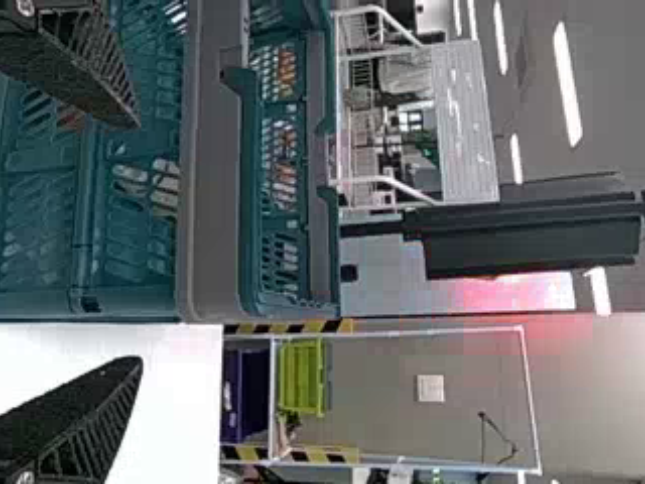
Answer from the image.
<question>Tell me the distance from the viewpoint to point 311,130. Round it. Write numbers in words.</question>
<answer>sixty-two centimetres</answer>
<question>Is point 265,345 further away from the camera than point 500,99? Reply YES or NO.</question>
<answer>NO</answer>
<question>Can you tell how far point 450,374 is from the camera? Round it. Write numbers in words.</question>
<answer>two hundred thirteen centimetres</answer>
